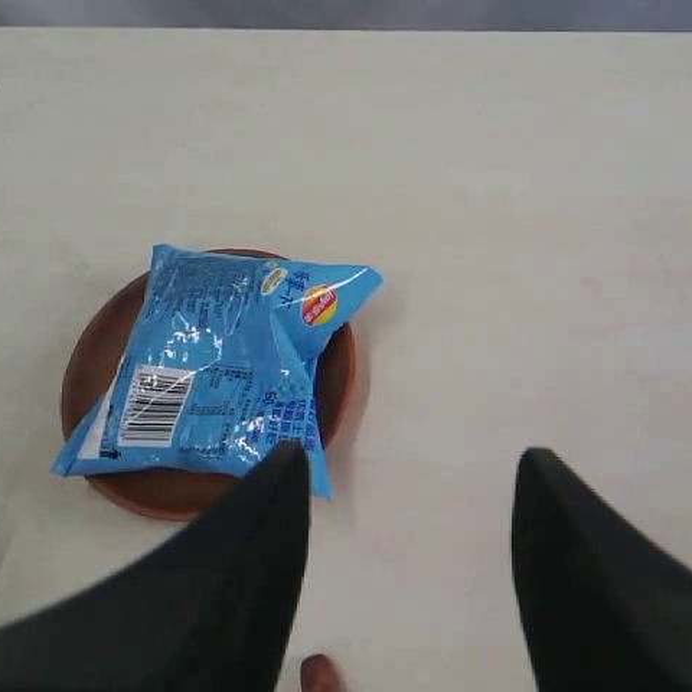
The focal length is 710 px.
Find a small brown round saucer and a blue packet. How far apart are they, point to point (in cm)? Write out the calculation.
Small brown round saucer: at (159, 493), depth ~ 33.4 cm
Blue packet: at (214, 382), depth ~ 32.8 cm
Difference across the image ~ 5.9 cm
Depth difference = 33.4 - 32.8 = 0.6 cm
Distance = sqrt(difference across the image**2 + depth difference**2) = sqrt(5.9**2 + 0.6**2) = 5.9 cm
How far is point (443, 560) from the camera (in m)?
0.325
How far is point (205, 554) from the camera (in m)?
0.079
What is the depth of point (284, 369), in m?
0.325
